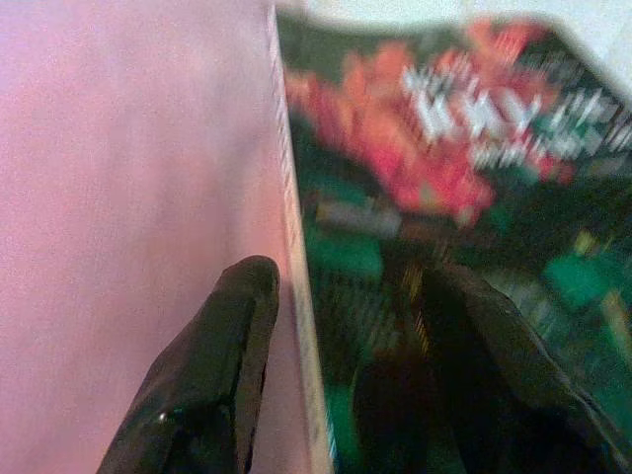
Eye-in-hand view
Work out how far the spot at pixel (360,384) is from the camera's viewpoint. approx. 9 cm
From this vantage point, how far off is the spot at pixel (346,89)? approx. 15 cm
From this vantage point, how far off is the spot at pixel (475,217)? approx. 12 cm
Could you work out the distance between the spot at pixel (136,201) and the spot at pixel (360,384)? approx. 8 cm
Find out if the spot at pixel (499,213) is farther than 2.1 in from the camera yes
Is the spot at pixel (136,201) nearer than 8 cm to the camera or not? no
